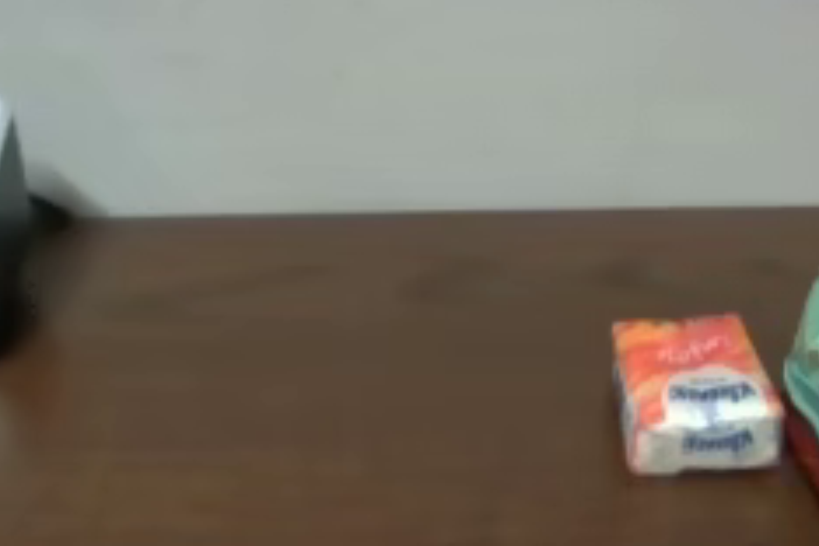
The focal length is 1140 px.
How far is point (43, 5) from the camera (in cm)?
56.0
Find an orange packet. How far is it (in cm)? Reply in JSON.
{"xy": [691, 397], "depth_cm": 39.8}
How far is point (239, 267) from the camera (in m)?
0.565
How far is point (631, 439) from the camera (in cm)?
40.7
